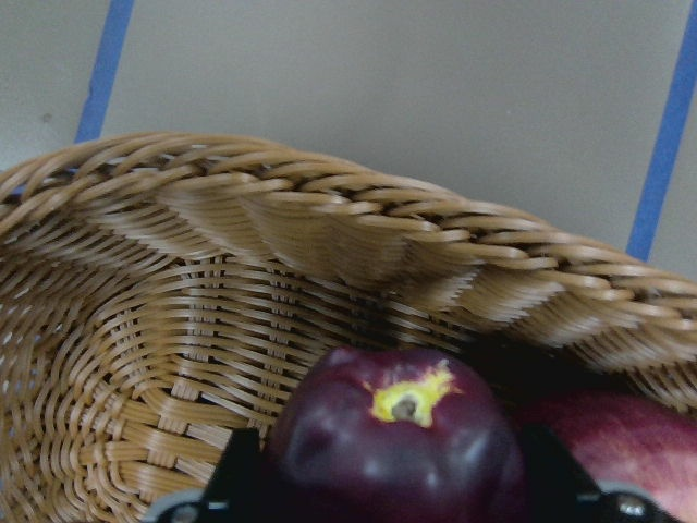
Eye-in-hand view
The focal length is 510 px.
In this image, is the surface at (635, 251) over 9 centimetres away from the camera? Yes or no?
Yes.
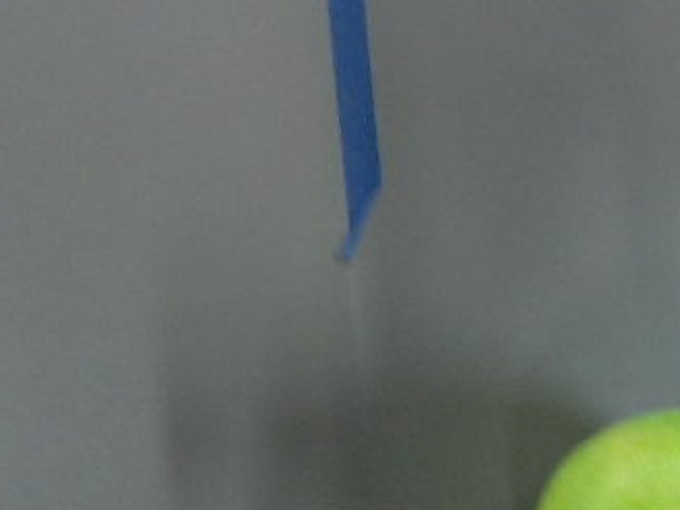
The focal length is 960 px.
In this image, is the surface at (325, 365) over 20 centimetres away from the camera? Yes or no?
Yes.
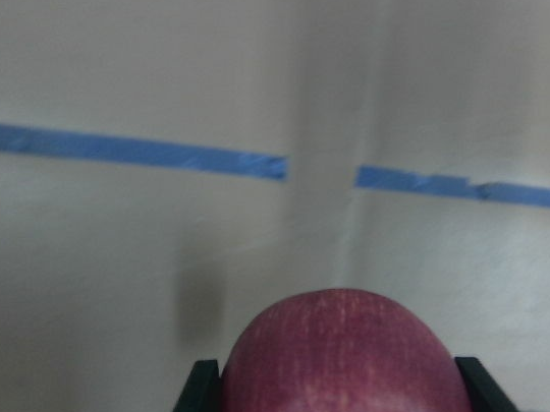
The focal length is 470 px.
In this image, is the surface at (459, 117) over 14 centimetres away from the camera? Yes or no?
Yes.
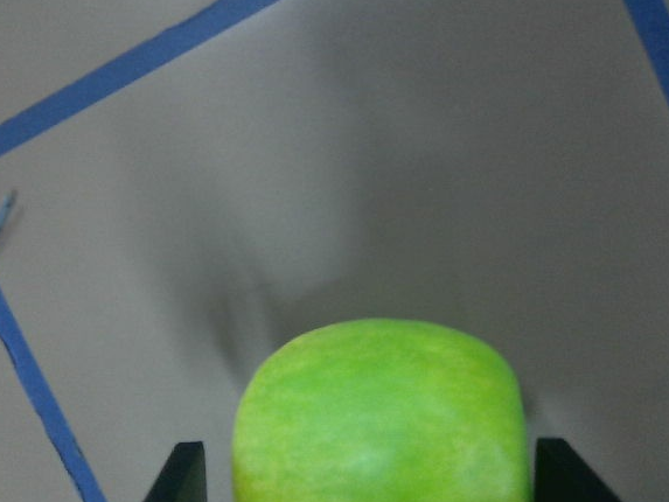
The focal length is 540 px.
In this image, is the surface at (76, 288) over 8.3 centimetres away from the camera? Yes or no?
Yes.
